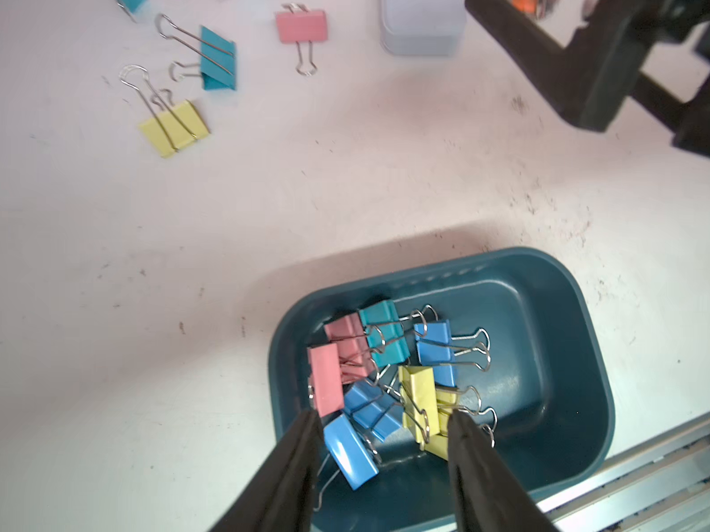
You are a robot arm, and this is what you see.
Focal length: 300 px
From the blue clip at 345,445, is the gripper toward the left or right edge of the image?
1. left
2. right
2

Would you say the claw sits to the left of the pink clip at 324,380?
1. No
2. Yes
1

